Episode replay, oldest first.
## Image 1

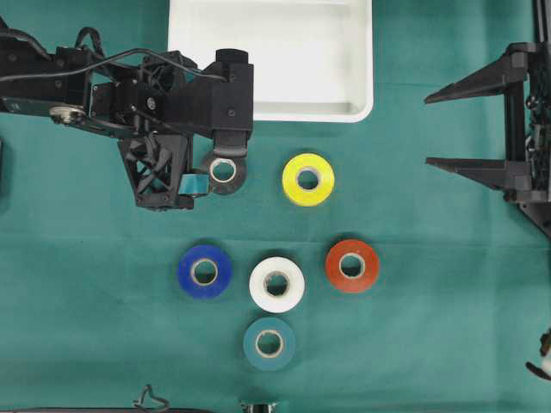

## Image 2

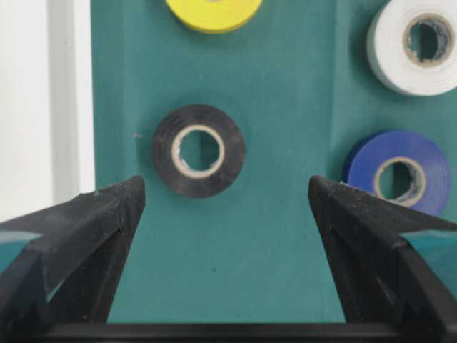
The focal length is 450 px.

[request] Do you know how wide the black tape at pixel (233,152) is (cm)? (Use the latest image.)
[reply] 6.6cm
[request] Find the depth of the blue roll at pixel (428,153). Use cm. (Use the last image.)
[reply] 32.4cm
